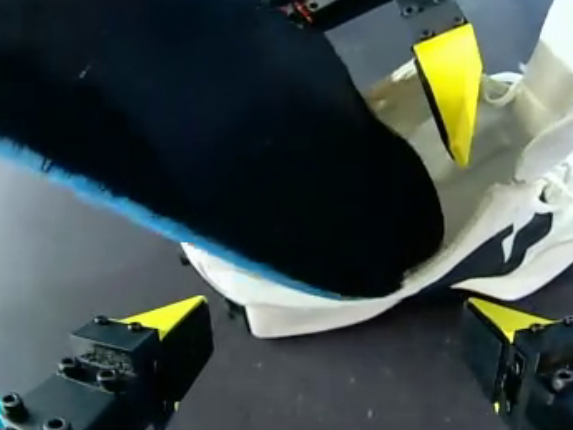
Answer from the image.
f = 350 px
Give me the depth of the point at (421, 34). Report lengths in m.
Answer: 0.101
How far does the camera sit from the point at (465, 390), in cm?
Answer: 16.9
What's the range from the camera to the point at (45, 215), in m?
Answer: 0.263
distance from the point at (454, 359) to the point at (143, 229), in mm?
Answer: 222
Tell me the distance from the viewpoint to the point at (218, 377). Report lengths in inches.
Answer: 7.7
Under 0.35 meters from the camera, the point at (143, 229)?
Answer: yes
